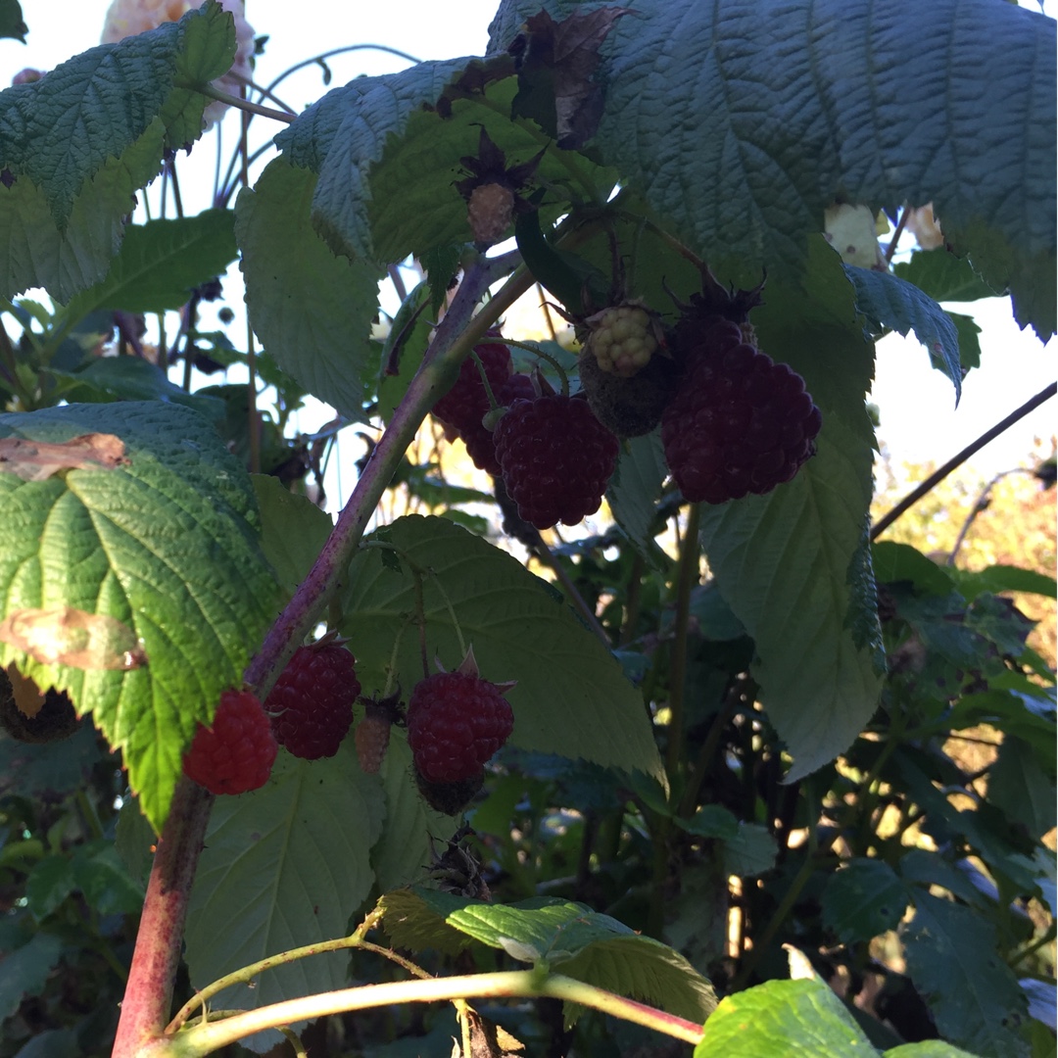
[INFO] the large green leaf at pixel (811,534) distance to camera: 24.2 cm
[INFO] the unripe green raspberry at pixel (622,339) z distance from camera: 19.5 cm
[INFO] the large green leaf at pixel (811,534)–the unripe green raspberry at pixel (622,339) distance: 6.3 cm
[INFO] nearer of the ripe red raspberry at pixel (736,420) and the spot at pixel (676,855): the ripe red raspberry at pixel (736,420)
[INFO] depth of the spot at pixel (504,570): 22.7 cm
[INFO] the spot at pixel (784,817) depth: 33.6 cm
